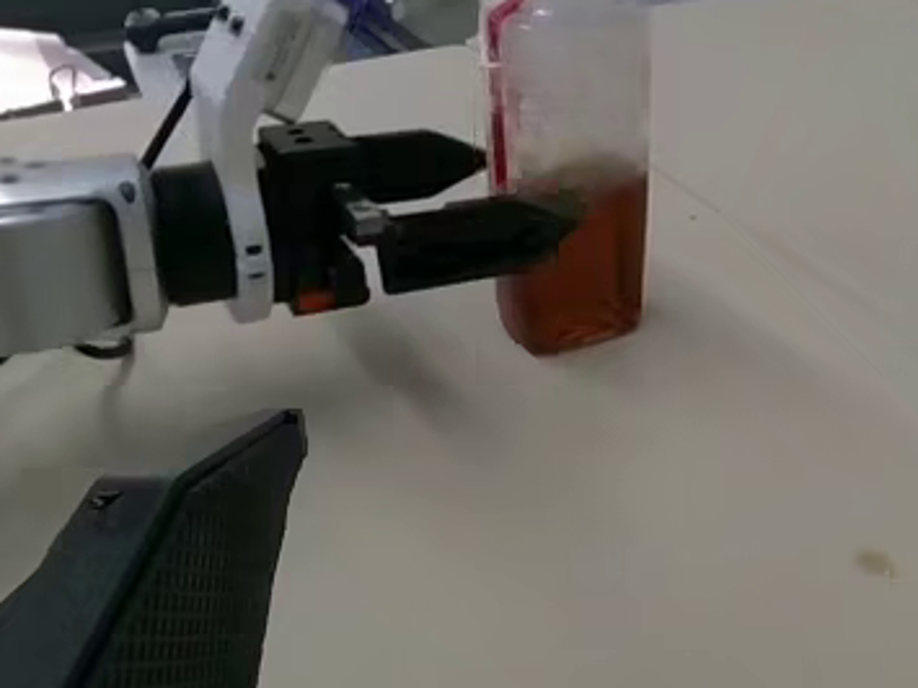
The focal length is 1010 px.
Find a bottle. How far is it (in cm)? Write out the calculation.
Pixel: (567, 40)
Edge pixels: (490, 135), (647, 135)
Size in the image = 647 − 490 = 157 px
Actual size ≈ 5.7 cm
Distance from the camera = focal length × actual size ÷ size in the image = 1010 × 5.7 ÷ 157 = 36.7 cm
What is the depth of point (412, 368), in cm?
40.0
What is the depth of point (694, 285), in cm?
44.7
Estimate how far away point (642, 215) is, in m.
0.382
